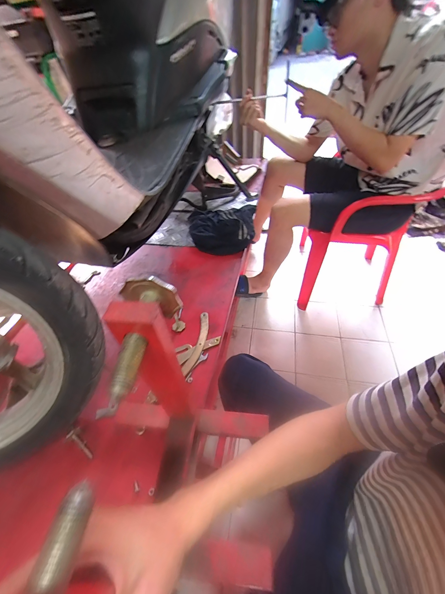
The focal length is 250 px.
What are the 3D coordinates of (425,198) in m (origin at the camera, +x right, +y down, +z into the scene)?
(0.663, -0.320, 0.800)

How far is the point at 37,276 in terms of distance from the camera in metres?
0.35

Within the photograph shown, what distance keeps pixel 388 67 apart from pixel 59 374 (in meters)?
1.16

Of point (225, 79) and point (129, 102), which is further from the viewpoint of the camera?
point (225, 79)

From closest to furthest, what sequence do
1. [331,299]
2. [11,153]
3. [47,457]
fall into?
[11,153], [47,457], [331,299]

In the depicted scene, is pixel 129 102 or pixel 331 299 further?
pixel 331 299

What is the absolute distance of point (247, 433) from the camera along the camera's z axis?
44.3cm

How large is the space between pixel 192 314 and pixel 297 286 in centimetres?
88.8

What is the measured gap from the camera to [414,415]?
266 millimetres

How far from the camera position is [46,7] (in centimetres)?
53.1

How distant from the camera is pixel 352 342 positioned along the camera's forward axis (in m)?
1.13

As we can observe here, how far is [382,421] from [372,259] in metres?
1.41

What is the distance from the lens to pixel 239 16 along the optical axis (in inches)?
61.63

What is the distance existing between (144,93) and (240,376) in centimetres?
72.7

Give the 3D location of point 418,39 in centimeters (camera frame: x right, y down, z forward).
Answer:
(51.2, -67.2, 64.2)

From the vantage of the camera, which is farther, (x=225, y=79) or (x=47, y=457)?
(x=225, y=79)

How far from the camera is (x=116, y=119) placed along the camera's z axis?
26.72 inches

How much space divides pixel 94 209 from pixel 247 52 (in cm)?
200.1

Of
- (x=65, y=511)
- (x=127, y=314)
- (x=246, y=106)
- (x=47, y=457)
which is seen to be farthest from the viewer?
(x=246, y=106)

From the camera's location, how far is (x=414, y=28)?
0.69m

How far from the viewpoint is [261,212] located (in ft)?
4.43

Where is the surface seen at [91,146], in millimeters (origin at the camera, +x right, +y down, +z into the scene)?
(-164, -188, 306)

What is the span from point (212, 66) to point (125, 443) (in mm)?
1028
